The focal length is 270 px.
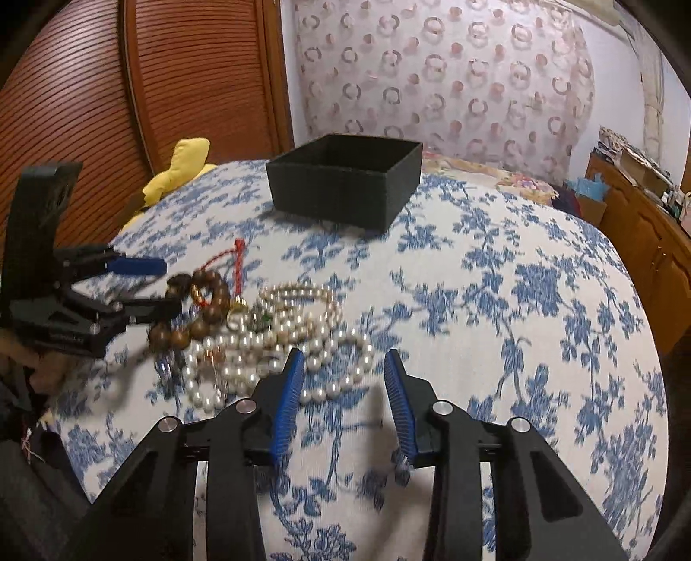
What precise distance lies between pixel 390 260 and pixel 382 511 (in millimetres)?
172

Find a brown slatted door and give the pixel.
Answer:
[172,86]

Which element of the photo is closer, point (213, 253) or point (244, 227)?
point (213, 253)

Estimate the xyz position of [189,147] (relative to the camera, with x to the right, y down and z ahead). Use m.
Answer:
(-0.408, -0.379, 0.540)

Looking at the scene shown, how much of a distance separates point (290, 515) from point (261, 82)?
4.817 ft

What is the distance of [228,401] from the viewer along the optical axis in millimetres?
131

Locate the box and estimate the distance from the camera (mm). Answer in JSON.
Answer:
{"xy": [345, 185], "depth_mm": 214}

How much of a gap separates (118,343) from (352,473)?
0.204 meters

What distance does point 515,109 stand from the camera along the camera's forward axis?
4.102ft

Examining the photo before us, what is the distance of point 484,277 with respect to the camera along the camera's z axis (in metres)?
0.187

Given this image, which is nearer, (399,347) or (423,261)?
(399,347)

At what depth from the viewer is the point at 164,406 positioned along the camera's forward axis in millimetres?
126

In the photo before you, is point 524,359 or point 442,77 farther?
point 442,77

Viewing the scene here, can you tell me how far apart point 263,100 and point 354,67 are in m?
1.026

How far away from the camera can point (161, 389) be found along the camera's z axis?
0.442 feet

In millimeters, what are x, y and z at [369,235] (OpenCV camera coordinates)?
(23, -49, 231)

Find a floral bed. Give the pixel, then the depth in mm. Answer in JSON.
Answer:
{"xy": [488, 172], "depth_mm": 1056}

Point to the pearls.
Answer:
(302, 345)

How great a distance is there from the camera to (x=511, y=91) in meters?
1.170

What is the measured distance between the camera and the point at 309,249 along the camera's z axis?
223 mm

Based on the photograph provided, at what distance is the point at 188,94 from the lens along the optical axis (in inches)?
25.87
